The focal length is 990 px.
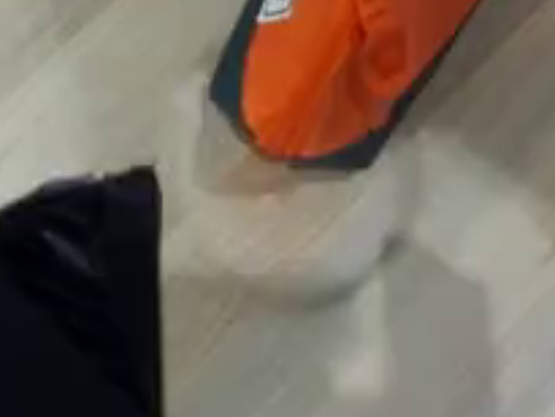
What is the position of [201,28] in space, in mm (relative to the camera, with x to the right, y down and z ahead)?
(-34, -80, 430)

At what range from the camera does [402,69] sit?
0.36 metres

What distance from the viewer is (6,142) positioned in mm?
407

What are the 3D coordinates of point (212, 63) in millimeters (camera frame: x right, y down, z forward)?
(-29, -64, 428)

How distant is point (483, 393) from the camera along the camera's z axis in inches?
16.62

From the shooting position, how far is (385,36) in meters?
0.34

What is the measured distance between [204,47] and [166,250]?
0.09 m

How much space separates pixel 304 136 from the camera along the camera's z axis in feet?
1.26

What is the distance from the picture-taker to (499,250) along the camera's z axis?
434 millimetres

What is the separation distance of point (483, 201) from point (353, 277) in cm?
6.7

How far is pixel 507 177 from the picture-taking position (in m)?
0.44

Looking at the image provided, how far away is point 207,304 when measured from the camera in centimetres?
41.0

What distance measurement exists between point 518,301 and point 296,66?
14.4 centimetres

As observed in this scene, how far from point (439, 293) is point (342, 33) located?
13.2 centimetres

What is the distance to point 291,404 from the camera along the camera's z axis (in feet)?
1.34

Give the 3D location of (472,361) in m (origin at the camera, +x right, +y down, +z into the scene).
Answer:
(0.079, 0.062, 0.424)

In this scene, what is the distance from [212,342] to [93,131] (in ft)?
0.33

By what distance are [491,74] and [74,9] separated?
18.7 cm
